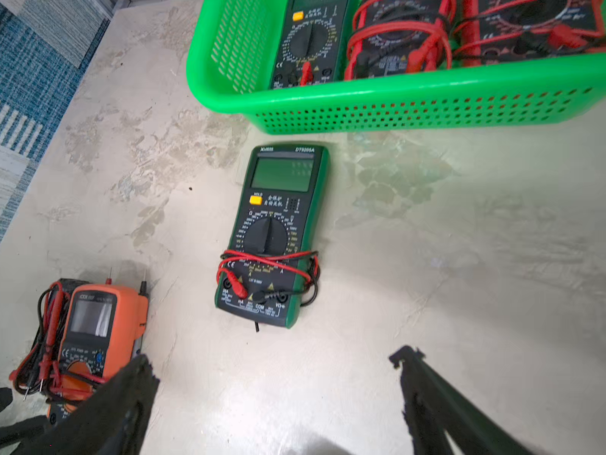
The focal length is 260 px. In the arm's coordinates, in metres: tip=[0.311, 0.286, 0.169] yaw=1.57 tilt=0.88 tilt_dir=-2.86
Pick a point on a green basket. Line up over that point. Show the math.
Green basket: pixel (485, 103)
Spot straight below the gripper: (330, 350)
Error right in the picture: about 0.136 m
Error up in the picture: about 0.166 m
Picture right, in the arm's axes = (cos(yaw), sin(yaw)) = (cos(1.57), sin(1.57)) = (0.001, 1.000)
Picture up, in the arm's axes = (-sin(yaw), cos(yaw)) = (-1.000, 0.001)
Move = error right * picture right + error up * picture up = 0.136 * (0.001, 1.000) + 0.166 * (-1.000, 0.001) = (-0.166, 0.136) m
Target = tip + move = (0.311, 0.286) + (-0.166, 0.136) = (0.145, 0.422) m
Distance to move = sqrt((-0.166)^2 + 0.136^2) = 0.215 m
Already lined up (within 0.02 m)? 0.215 >= 0.02, so no
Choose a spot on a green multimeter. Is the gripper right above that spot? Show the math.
Green multimeter: pixel (285, 177)
Spot straight below the gripper: (330, 350)
Error right in the picture: about -0.031 m
Error up in the picture: about 0.151 m
Picture right, in the arm's axes = (cos(yaw), sin(yaw)) = (cos(1.57), sin(1.57)) = (0.001, 1.000)
Picture up, in the arm's axes = (-sin(yaw), cos(yaw)) = (-1.000, 0.001)
Move = error right * picture right + error up * picture up = -0.031 * (0.001, 1.000) + 0.151 * (-1.000, 0.001) = (-0.151, -0.031) m
Target = tip + move = (0.311, 0.286) + (-0.151, -0.031) = (0.160, 0.255) m
Distance to move = sqrt((-0.151)^2 + (-0.031)^2) = 0.154 m
Lined up (within 0.02 m)? 0.154 >= 0.02, so no
